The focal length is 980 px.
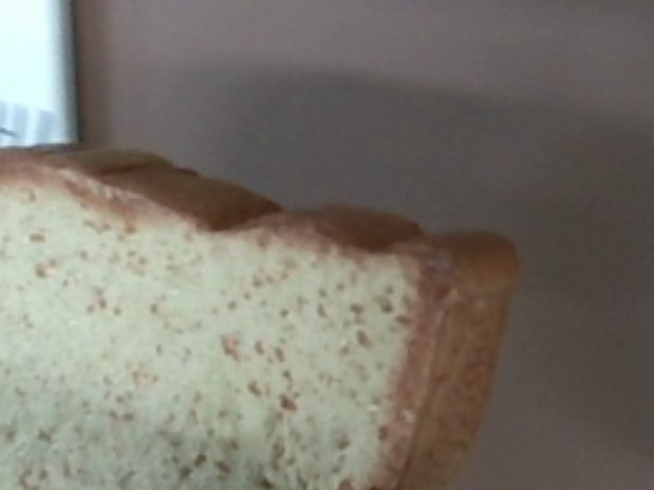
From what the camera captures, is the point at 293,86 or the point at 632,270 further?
the point at 293,86

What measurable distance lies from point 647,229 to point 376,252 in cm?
17.0

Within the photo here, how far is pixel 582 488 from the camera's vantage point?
323 millimetres

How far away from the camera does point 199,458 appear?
0.16m

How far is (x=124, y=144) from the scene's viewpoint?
0.38m

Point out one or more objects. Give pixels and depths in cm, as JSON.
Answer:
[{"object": "slice", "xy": [134, 395], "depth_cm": 16.3}]

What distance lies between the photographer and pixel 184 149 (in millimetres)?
362

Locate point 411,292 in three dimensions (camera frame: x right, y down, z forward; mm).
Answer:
(12, 6, 133)

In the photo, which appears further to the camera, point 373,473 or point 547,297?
point 547,297

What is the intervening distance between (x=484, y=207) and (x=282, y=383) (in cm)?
17.4

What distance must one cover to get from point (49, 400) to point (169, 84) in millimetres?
201

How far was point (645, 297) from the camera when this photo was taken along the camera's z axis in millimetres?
289

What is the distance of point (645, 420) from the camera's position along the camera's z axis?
303 mm

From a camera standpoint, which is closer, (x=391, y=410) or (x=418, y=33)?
(x=391, y=410)

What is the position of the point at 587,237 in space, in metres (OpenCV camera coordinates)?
(0.080, -0.002, 0.293)

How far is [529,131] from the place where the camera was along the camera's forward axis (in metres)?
0.29

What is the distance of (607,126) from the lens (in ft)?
0.91

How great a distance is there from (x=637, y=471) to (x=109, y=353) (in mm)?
207
